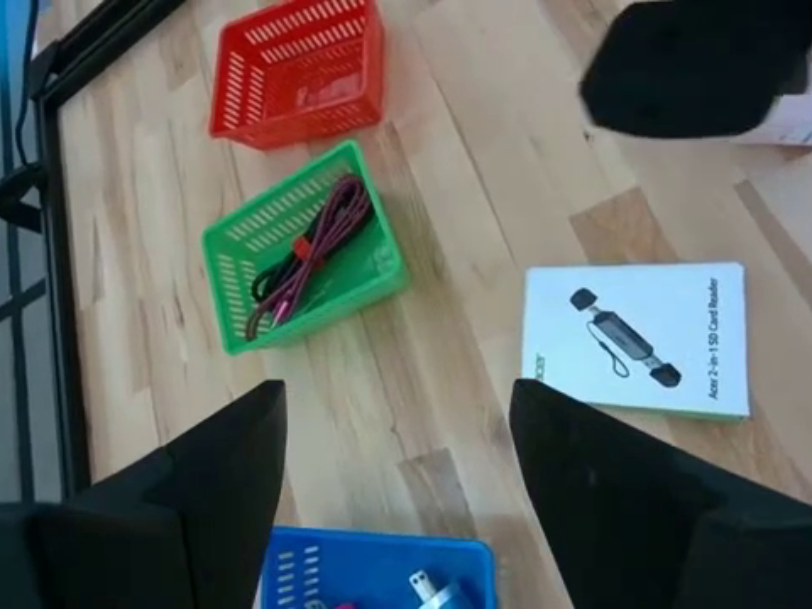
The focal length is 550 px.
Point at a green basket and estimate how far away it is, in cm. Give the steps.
Position in the image: (251, 237)
Opposite edges: (212, 291), (382, 211)
Apparent span = sqrt((382 - 212)^2 + (291 - 211)^2) = 188 px
Actual span: about 14.9 cm
Distance = focal length * actual span / apparent span = 550 * 14.9 / 188 = 43.6 cm
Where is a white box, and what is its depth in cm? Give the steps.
Position in the image: (633, 327)
Opposite edges: (636, 266), (636, 406)
Apparent span = 406 - 266 = 140 px
Actual span: about 8.3 cm
Distance = focal length * actual span / apparent span = 550 * 8.3 / 140 = 32.6 cm
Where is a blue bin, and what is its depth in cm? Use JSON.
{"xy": [362, 564], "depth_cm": 37.6}
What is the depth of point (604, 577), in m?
0.075
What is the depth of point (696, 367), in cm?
30.2
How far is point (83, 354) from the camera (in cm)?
57.9
